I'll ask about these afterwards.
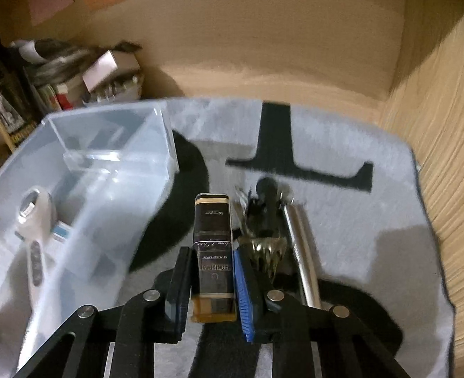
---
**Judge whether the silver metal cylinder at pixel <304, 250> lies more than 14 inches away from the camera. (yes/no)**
No

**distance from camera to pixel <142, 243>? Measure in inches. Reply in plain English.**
The range from the camera to pixel <142, 243> is 6.3 inches.

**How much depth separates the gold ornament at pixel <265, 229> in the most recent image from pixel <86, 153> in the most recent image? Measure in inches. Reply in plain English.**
Along the viewing axis, pixel <86, 153> in the most recent image lies beyond the gold ornament at pixel <265, 229> in the most recent image by 2.2 inches.

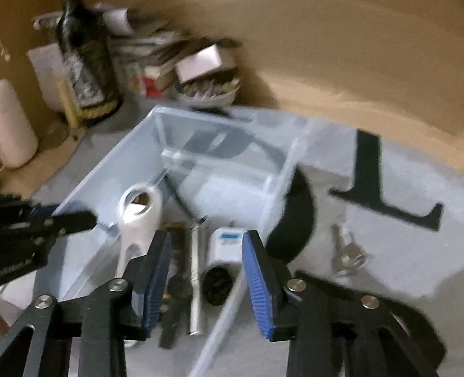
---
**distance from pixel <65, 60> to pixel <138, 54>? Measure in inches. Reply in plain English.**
The distance of pixel <65, 60> from pixel <138, 54> is about 4.2 inches.

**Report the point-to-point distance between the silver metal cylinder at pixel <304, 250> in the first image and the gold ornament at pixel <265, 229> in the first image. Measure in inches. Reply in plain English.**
Measured in 3D, the distance from the silver metal cylinder at pixel <304, 250> in the first image to the gold ornament at pixel <265, 229> in the first image is 1.3 inches.

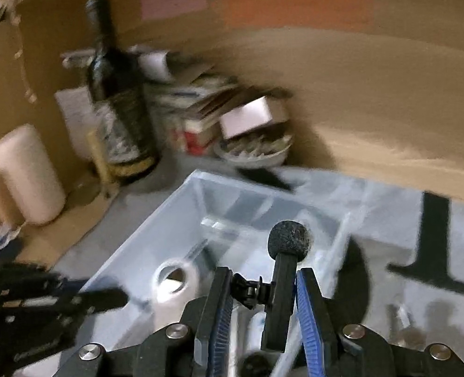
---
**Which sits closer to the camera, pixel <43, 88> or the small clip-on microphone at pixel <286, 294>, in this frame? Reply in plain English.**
Looking at pixel <43, 88> and the small clip-on microphone at pixel <286, 294>, what sits nearer the lens is the small clip-on microphone at pixel <286, 294>.

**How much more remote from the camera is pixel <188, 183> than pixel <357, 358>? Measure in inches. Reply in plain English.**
Pixel <188, 183> is more remote from the camera than pixel <357, 358> by 8.8 inches.

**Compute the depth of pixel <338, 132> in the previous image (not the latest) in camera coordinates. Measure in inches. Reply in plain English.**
The scene depth at pixel <338, 132> in the previous image (not the latest) is 13.5 inches.

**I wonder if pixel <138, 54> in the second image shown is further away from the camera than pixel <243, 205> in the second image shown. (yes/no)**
Yes

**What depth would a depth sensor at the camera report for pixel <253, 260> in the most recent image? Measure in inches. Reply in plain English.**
Measured from the camera, pixel <253, 260> in the most recent image is 11.3 inches away.

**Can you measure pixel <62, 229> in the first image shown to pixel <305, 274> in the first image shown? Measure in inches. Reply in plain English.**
The direct distance between pixel <62, 229> in the first image shown and pixel <305, 274> in the first image shown works out to 7.0 inches.

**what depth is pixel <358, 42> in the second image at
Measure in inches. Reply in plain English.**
Pixel <358, 42> in the second image is at a depth of 11.3 inches.

